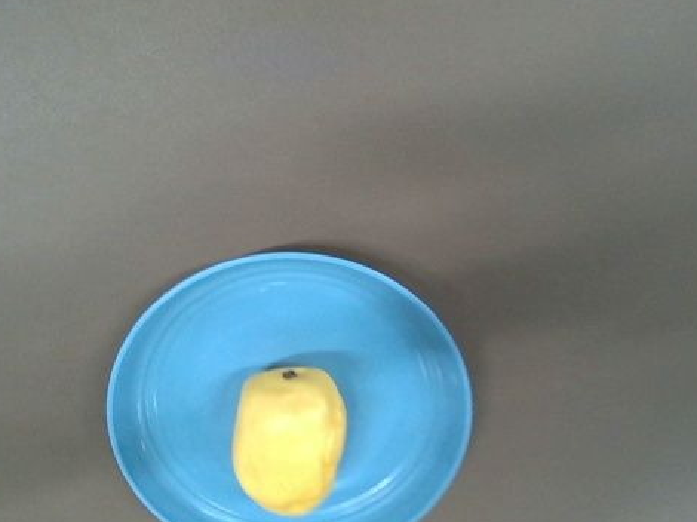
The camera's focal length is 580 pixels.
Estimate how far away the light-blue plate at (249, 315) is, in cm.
31.3
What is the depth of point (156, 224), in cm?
29.3
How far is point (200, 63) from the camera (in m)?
0.27
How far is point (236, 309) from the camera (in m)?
0.31
